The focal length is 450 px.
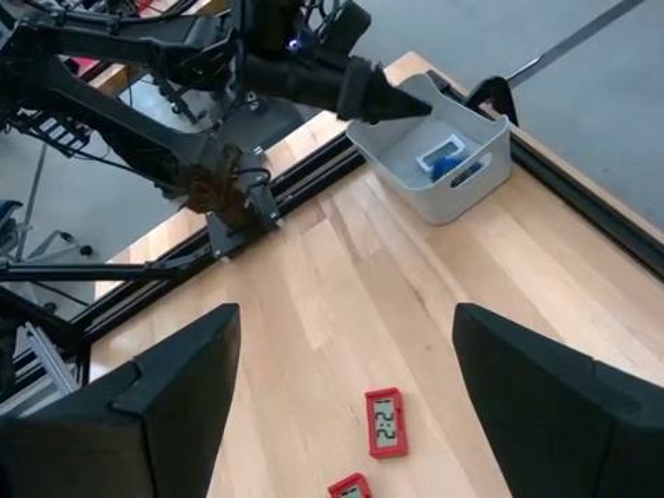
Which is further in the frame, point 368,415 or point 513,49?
point 513,49

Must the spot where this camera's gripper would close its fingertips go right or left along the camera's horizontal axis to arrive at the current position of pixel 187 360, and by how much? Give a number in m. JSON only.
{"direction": "left", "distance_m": 0.029}

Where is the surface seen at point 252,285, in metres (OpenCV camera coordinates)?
(-0.117, 0.054, 0.655)

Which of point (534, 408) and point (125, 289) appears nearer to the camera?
point (534, 408)

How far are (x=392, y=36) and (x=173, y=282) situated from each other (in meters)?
2.236

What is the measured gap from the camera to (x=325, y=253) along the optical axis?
2.051ft

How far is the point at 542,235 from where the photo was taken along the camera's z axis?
0.495 metres

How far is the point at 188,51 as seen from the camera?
0.458 meters

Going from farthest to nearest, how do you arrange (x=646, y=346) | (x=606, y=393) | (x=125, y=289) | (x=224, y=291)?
(x=125, y=289) → (x=224, y=291) → (x=646, y=346) → (x=606, y=393)

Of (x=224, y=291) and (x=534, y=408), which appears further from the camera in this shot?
(x=224, y=291)

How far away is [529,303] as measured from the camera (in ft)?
1.513

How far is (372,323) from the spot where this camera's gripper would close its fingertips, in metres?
0.427

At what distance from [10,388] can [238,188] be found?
1.849ft

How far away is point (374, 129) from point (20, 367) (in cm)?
75.6

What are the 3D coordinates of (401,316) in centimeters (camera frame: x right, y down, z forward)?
(7.9, 7.6, 51.7)

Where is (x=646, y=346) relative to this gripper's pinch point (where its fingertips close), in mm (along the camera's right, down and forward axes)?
(263, 66, 285)

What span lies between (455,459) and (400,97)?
352mm

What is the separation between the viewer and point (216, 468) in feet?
1.678

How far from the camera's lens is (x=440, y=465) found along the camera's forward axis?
1.353 feet

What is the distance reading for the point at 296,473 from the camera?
46.7 centimetres

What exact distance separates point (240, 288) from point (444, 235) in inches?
11.99

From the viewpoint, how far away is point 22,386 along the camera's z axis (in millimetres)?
770

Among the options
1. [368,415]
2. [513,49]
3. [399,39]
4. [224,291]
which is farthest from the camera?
[399,39]

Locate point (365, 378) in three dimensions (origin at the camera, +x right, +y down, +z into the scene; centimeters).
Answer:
(3.6, 14.1, 49.3)

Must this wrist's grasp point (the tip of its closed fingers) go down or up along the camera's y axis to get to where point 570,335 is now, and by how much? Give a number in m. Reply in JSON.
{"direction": "down", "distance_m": 0.062}

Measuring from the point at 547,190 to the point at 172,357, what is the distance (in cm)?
53.3

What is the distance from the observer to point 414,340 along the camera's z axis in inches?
19.40
